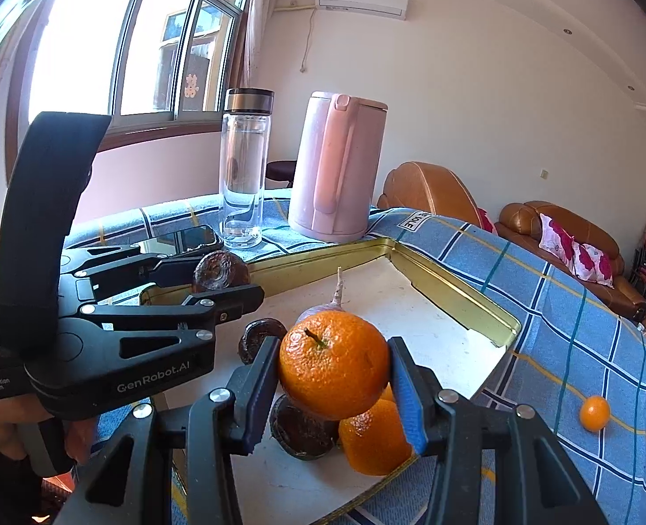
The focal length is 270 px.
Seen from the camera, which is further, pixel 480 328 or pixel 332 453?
pixel 480 328

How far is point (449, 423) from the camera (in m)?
0.060

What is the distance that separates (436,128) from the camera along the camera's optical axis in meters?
2.040

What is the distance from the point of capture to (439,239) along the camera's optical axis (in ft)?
1.269

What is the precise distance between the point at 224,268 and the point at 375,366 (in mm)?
113

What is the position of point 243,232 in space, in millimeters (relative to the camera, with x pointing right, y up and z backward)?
(-109, 42, -359)

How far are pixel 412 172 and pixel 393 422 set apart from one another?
4.937 ft

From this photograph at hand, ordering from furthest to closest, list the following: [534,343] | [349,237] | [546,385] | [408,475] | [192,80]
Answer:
[192,80], [349,237], [534,343], [546,385], [408,475]

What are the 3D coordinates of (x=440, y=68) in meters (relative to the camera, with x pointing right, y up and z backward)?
(1.010, 1.718, -1.763)

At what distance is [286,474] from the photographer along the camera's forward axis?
0.118 metres

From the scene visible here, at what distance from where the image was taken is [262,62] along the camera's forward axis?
1.968 m

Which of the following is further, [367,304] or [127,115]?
[127,115]

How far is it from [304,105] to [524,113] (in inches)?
82.72

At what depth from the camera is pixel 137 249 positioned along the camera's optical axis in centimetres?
15.9

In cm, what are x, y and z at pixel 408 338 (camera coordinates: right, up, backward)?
(8.0, -7.1, -23.8)

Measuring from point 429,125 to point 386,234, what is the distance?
215.4cm

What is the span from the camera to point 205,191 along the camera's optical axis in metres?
1.717

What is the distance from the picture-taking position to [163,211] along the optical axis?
1.231ft

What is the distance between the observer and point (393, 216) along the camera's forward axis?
0.468 meters

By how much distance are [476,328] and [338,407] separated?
0.220m

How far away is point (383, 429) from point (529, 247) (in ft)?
7.330

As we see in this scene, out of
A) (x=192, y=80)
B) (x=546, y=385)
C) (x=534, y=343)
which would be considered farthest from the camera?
(x=192, y=80)
